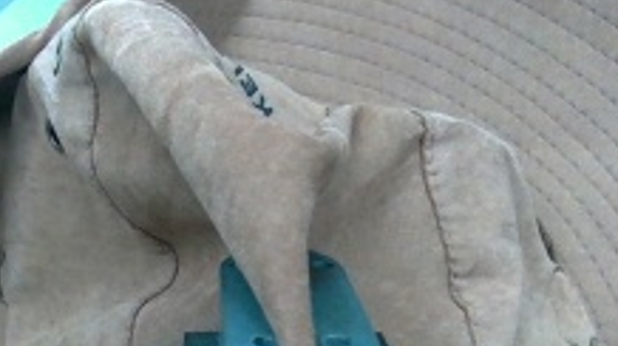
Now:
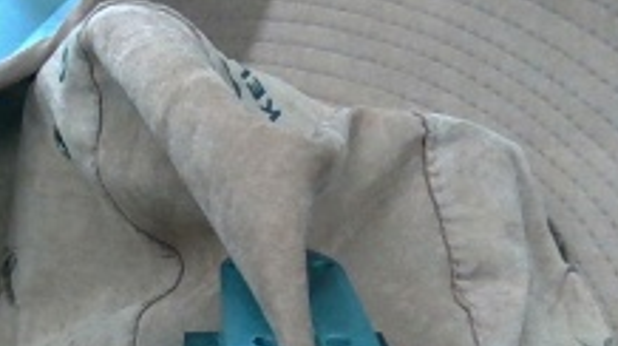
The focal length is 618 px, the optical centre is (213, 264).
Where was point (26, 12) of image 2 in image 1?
out of view
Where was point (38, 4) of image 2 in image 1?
out of view
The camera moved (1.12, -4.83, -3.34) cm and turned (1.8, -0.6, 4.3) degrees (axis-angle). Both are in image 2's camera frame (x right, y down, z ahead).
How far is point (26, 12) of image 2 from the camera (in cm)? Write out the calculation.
Same point in image 1: out of view, so can't triangulate
Estimated depth ≈ 184.9 cm
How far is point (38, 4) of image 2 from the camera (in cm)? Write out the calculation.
Same point in image 1: out of view, so can't triangulate
Estimated depth ≈ 186.0 cm
